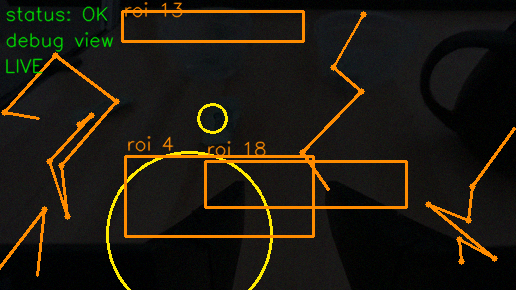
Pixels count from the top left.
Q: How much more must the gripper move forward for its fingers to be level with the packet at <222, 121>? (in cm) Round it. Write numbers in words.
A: fourteen centimetres
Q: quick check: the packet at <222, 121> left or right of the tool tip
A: left
